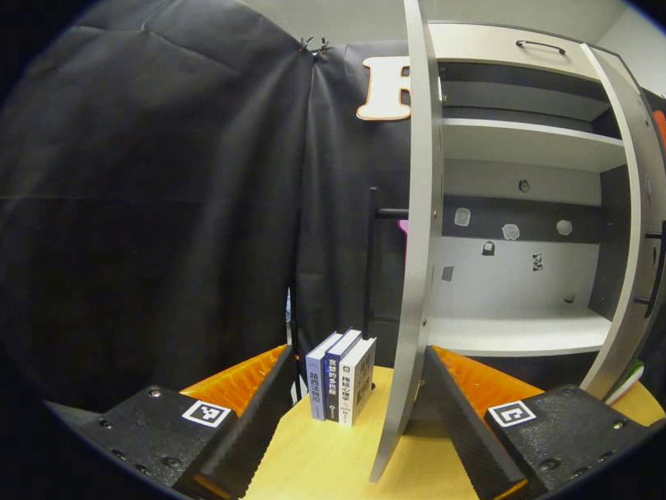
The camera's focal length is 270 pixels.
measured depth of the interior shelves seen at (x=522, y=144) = 39.9 centimetres.
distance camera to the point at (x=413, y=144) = 16.5 centimetres.
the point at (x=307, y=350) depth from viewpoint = 97.0 centimetres.
